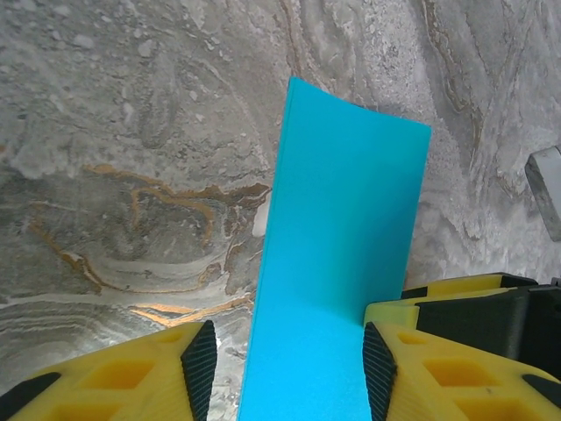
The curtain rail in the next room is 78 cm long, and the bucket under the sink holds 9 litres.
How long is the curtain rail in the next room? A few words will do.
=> 78 cm long
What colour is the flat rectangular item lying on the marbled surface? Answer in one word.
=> Blue
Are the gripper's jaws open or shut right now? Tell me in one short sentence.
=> The gripper's jaws are open.
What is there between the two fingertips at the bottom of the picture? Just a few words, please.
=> A flat, sheet-like rectangular item
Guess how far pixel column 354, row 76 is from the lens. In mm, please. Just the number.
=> 158
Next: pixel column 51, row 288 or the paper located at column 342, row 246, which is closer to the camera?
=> pixel column 51, row 288
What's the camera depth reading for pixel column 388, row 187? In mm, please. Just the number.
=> 177
